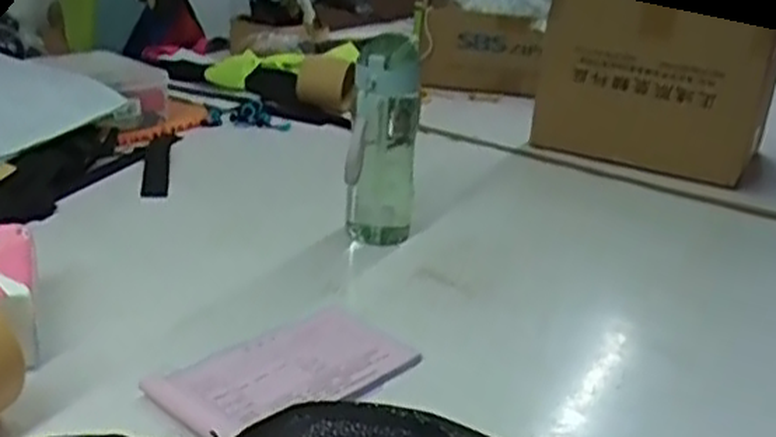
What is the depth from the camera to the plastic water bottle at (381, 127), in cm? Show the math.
Edges: (391, 33), (374, 244)
Actual span across the line of sight ≈ 22.3 cm
Span in the image = √((391 − 374)² + (244 − 33)²) = 212 px
Focal length ≈ 800 px
Distance = focal length × actual span ÷ span in the image = 800 × 22.3 ÷ 212 = 84.2 cm
